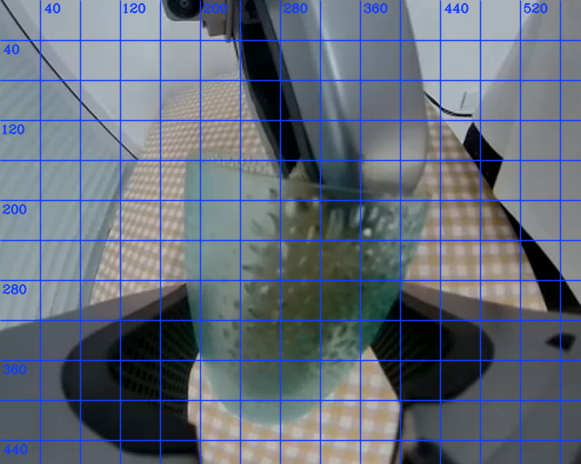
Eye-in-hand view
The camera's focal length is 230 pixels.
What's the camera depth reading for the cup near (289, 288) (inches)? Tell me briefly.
2.0 inches.
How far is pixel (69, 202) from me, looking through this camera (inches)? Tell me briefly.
It's roughly 12.2 inches from the lens.
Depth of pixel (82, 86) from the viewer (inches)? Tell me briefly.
Estimated at 11.2 inches.
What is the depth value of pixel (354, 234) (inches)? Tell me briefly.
1.8 inches or so.
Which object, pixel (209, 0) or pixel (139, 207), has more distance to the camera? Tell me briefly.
Probably pixel (139, 207).
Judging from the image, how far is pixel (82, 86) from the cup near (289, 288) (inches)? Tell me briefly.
Straight line: 21.7 inches.
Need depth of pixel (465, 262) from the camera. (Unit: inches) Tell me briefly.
8.2 inches.
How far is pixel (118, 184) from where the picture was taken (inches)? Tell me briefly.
Close to 16.6 inches.
